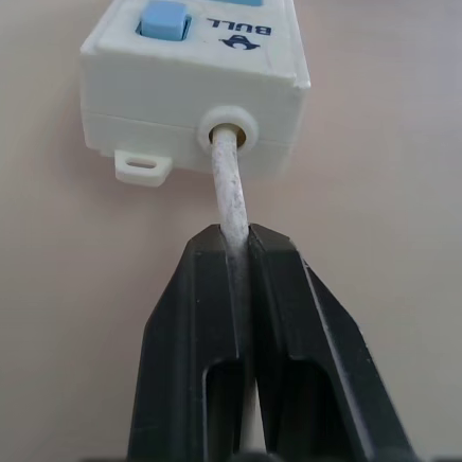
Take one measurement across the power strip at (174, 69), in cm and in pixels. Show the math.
Real size ≈ 6.1 cm
Opposite edges: (81, 69), (306, 69)
Apparent size = 306 - 81 = 225 px
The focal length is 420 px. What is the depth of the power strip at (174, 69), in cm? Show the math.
Distance = focal length · real size / apparent size = 420 · 6.1 / 225 = 11.4 cm
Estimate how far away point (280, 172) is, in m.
0.125
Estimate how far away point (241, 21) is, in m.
0.125
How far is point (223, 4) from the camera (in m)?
0.131
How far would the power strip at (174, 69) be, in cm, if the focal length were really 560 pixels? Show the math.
Distance = focal length · real size / apparent size = 560 · 6.1 / 225 = 15.2 cm
